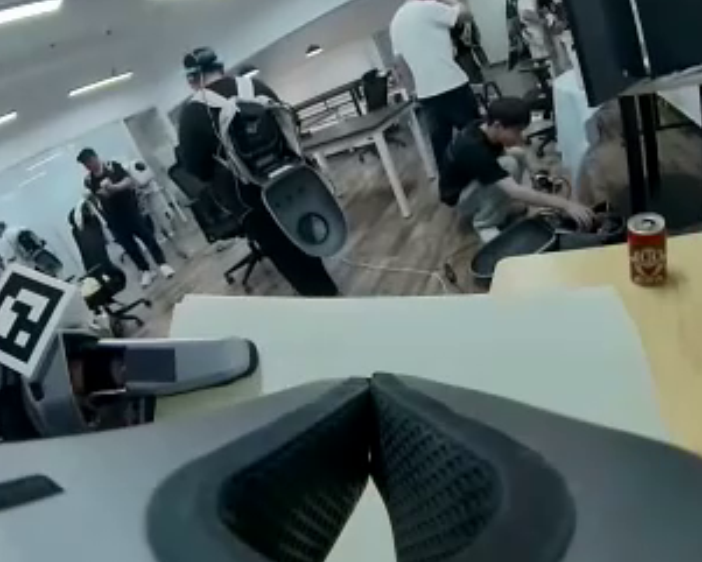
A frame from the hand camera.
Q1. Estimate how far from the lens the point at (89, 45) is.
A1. around 4.37 meters

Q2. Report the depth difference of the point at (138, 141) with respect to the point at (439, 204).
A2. around 2.88 meters

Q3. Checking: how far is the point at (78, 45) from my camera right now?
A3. around 4.12 meters

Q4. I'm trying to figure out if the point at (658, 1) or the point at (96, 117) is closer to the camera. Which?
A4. the point at (658, 1)

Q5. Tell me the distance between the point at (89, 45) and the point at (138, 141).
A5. around 1.92 meters

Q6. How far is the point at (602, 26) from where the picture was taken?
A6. around 0.76 meters

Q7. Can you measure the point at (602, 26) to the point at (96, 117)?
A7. around 7.06 meters

